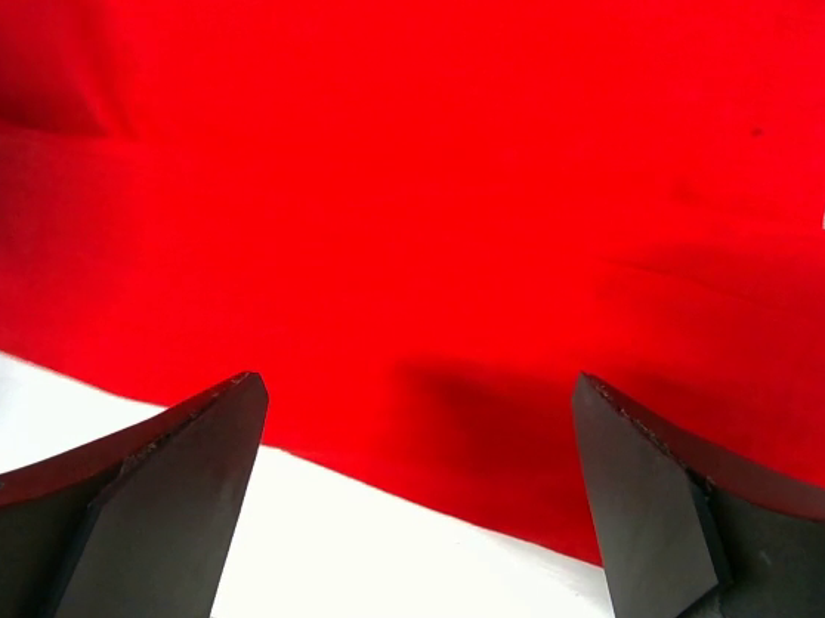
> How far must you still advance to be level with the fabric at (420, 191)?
Roughly 85 millimetres.
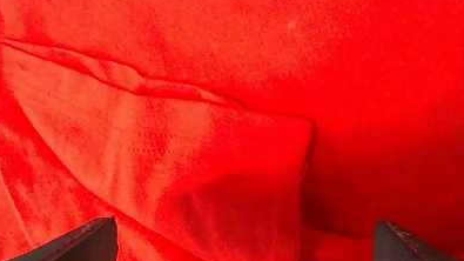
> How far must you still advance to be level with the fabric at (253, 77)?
Roughly 47 millimetres.
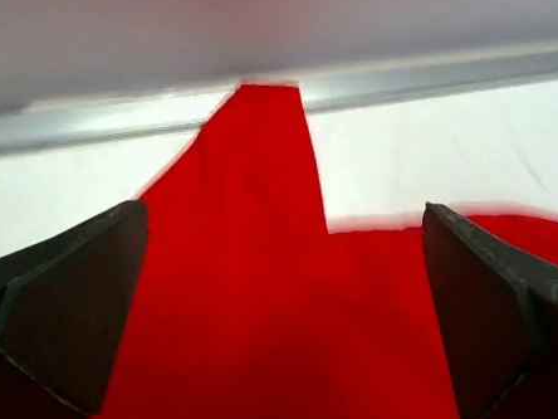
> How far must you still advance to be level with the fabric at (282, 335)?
Roughly 6 millimetres.
